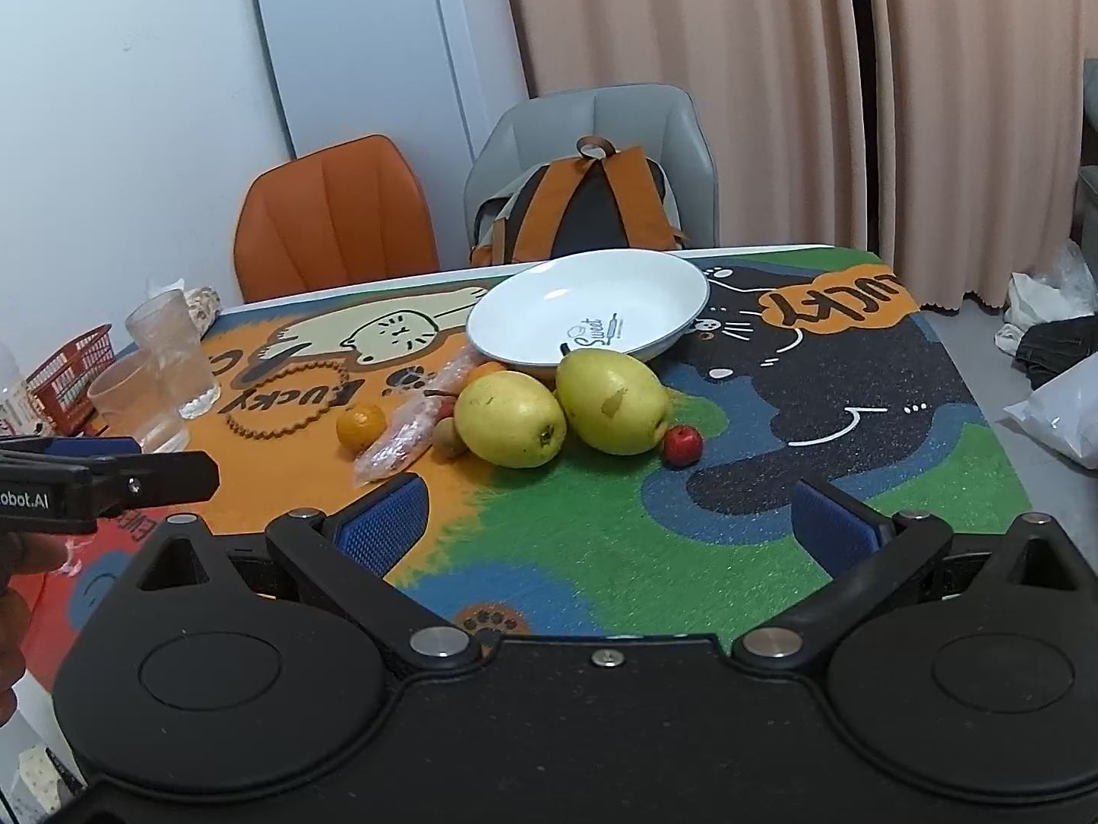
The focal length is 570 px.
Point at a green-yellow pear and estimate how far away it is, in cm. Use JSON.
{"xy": [614, 401], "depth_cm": 32.7}
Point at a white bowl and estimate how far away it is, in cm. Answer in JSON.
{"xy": [631, 302], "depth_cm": 52.5}
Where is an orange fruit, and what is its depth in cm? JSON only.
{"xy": [361, 422], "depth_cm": 38.7}
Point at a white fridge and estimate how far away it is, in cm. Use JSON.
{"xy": [386, 17], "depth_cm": 105.1}
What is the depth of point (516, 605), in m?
0.271
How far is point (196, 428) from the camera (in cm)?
46.7
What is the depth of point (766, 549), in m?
0.276
